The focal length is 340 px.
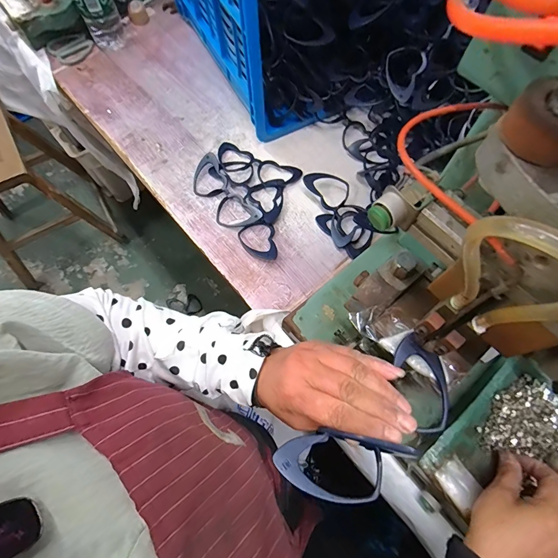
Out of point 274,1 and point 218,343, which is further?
point 274,1

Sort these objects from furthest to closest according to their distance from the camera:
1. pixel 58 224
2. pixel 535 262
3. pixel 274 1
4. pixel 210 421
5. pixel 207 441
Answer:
pixel 58 224, pixel 274 1, pixel 210 421, pixel 207 441, pixel 535 262

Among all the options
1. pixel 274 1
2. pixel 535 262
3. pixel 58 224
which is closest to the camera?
pixel 535 262

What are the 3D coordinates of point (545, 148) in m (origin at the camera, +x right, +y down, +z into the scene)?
(0.111, -0.055, 0.143)

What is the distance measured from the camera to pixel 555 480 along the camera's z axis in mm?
310

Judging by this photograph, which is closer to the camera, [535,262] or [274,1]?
[535,262]

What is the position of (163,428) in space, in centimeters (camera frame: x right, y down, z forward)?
(-8.2, 10.6, 24.3)

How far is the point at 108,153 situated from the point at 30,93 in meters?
0.428

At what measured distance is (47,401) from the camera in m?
0.205

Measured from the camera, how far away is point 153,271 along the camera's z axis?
4.333 ft

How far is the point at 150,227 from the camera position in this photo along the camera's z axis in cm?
134.7

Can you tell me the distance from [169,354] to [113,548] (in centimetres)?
15.3

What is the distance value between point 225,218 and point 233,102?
0.255m

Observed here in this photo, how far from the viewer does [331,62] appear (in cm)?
54.8

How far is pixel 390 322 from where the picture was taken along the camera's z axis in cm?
29.2

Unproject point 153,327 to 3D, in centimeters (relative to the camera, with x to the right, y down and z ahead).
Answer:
(-12.3, 4.8, 33.6)

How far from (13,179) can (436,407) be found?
1.056m

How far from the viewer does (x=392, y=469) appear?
0.411 m

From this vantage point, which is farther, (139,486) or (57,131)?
(57,131)

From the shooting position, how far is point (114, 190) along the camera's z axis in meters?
1.353

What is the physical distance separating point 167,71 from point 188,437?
680mm

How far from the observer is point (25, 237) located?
1.091 meters

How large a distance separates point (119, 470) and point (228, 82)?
2.200ft
